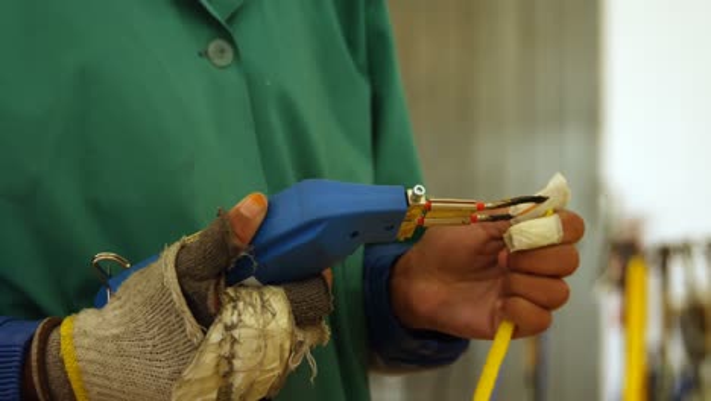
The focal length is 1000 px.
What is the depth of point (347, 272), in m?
0.745
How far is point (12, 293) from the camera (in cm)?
61.4
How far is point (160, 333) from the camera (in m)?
0.565
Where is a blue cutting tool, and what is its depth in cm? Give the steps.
Location: (334, 228)
Edges: (97, 295), (544, 198)
Apparent size = √((544 - 97)² + (295 - 198)²) = 457 px
Real size ≈ 26.0 cm
Distance from the camera = focal length × real size / apparent size = 1000 × 26.0 / 457 = 56.9 cm
